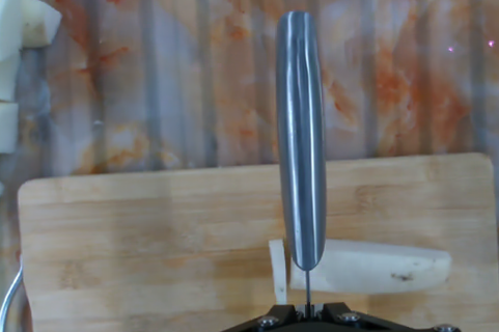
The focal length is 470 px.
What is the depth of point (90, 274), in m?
0.332
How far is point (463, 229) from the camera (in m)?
0.336
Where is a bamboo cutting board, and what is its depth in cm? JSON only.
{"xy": [146, 257], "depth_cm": 33.2}
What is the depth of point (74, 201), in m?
0.330
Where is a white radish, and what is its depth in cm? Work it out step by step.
Location: (363, 268)
Endpoints: (379, 292), (382, 244)
Size in pixels = sqrt((382 - 379)^2 + (292 - 244)^2) = 48 px
Real size ≈ 3.4 cm
Distance from the camera = focal length * real size / size in pixels = 470 * 3.4 / 48 = 33.3 cm
